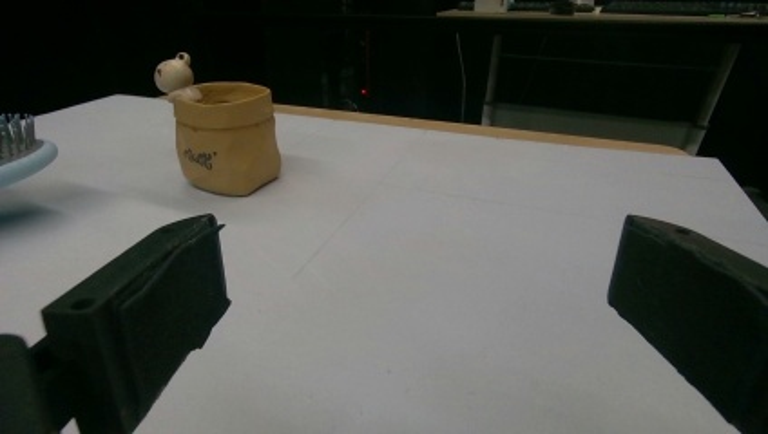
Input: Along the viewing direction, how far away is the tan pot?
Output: 29.5 centimeters.
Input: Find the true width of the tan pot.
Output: 7.7 centimeters.
